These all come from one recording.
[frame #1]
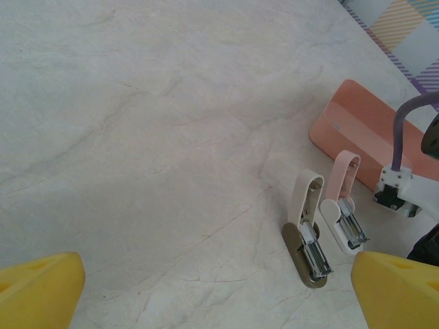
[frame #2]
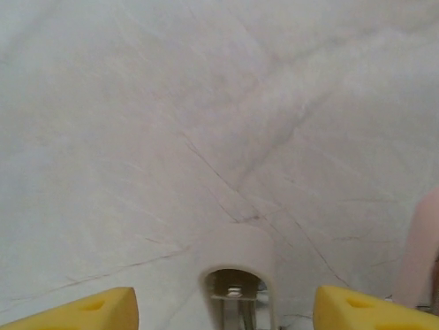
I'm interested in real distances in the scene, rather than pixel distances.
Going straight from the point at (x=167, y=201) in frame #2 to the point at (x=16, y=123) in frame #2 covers 10.9 centimeters.
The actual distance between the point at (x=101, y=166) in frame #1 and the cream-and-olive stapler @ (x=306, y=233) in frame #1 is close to 20.8 centimeters.
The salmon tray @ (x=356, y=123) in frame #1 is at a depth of 42.5 centimeters.
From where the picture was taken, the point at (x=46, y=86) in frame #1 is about 27.3 centimeters away.
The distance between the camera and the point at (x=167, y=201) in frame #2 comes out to 17.4 centimeters.
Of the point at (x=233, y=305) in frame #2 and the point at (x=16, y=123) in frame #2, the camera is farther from the point at (x=16, y=123) in frame #2.
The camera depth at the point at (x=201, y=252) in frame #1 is 24.2 centimeters.
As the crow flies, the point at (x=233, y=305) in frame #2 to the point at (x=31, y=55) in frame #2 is 19.8 centimeters.
